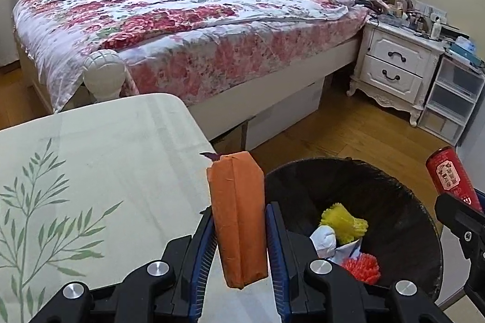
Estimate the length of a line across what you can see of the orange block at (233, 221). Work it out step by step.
True span ≈ 1.9 cm
Edges: (215, 224), (264, 217)
Span in pixels = √((264 − 215)² + (224 − 217)²) = 49 px
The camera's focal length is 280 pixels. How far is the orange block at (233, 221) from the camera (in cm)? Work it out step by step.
Depth = focal length × true span / span in pixels = 280 × 1.9 / 49 = 10.9 cm
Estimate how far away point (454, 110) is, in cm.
139.9
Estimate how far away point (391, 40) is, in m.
1.46
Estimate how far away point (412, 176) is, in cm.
122.4
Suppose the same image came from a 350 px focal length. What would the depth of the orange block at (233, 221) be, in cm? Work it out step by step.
Depth = focal length × true span / span in pixels = 350 × 1.9 / 49 = 13.6 cm
